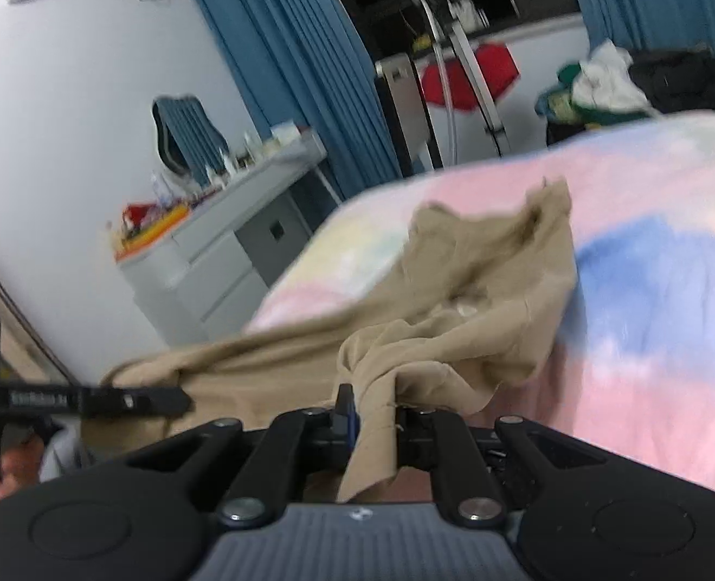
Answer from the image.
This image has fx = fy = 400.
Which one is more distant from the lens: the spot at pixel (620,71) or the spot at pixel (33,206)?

the spot at pixel (33,206)

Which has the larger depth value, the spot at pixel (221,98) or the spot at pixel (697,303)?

the spot at pixel (221,98)

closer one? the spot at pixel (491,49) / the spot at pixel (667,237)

the spot at pixel (667,237)

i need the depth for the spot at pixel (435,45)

46.6 inches

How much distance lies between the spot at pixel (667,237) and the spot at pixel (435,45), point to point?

43.4 inches

